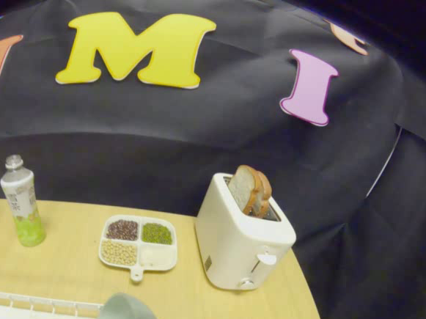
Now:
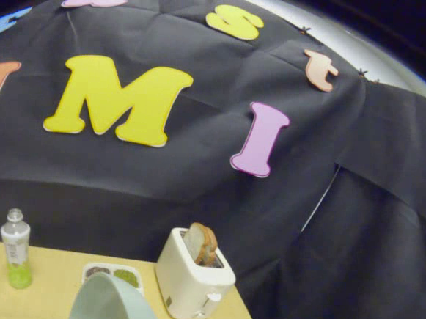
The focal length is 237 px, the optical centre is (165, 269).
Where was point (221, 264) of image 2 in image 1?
[277, 216]
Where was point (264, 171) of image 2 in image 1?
[321, 120]
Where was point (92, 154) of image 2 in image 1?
[114, 101]
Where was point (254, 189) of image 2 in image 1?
[312, 140]
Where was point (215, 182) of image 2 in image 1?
[265, 126]
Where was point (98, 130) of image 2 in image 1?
[117, 76]
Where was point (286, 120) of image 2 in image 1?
[334, 71]
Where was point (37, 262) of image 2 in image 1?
[53, 216]
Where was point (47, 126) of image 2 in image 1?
[59, 79]
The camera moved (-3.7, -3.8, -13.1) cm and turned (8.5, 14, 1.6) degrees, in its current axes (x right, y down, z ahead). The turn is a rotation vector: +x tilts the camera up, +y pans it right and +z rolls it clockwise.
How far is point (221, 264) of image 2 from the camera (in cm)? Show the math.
Same point in image 1: (277, 216)
Lens distortion: too large to triangulate
Depth ~ 57.5 cm
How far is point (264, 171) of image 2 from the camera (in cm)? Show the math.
Same point in image 1: (321, 120)
Lens distortion: too large to triangulate
Depth ~ 71.8 cm
